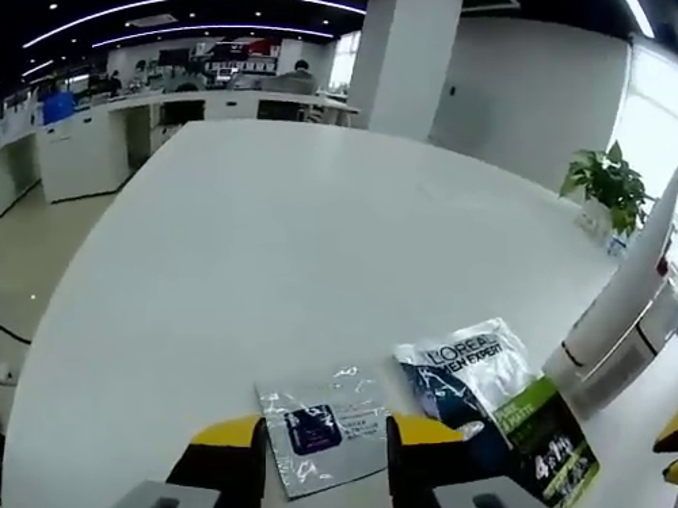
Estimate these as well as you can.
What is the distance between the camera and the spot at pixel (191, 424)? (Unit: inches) The depth of the spot at pixel (191, 424) is 4 in.
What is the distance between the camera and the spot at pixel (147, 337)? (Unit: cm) The spot at pixel (147, 337) appears at a camera distance of 13 cm.
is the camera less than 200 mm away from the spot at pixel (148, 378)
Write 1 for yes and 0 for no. 1
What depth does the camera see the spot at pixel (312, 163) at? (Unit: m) The camera sees the spot at pixel (312, 163) at a depth of 0.45 m.
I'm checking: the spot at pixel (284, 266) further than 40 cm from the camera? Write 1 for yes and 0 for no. 0
